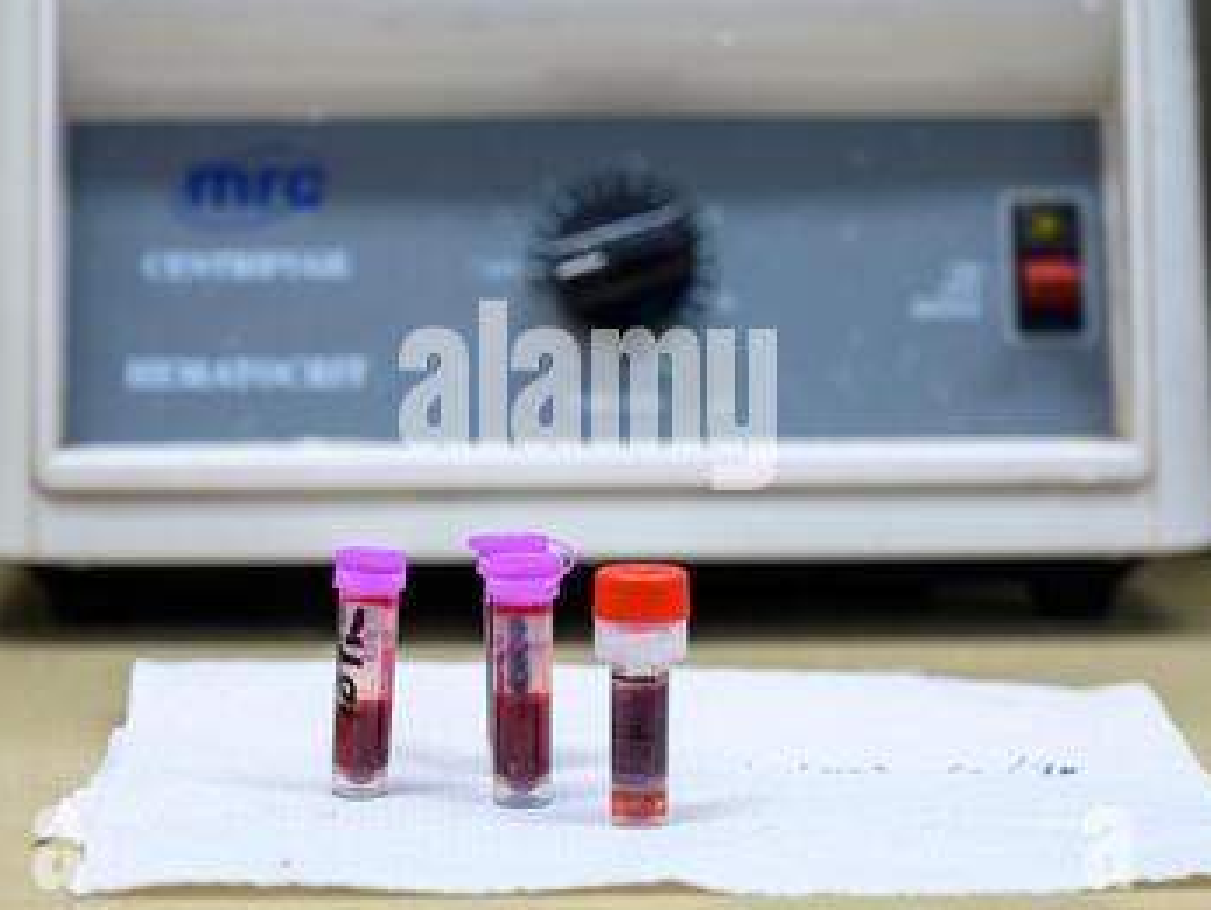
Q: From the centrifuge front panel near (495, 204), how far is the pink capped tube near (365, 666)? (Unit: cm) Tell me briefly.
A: The centrifuge front panel near (495, 204) and the pink capped tube near (365, 666) are 17.6 cm apart.
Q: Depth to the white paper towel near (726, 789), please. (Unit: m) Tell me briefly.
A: In camera coordinates, the white paper towel near (726, 789) has a depth of 0.661 m.
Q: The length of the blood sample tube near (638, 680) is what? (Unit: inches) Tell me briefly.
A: The span of the blood sample tube near (638, 680) along its longest direction is 1.7 in.
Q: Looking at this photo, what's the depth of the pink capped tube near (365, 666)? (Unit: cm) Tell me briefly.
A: The estimated depth of the pink capped tube near (365, 666) from the camera is 65.4 cm.
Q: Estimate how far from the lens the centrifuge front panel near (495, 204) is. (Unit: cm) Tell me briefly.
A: The depth of the centrifuge front panel near (495, 204) is 80.5 cm.
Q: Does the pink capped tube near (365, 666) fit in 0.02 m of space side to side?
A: Yes.
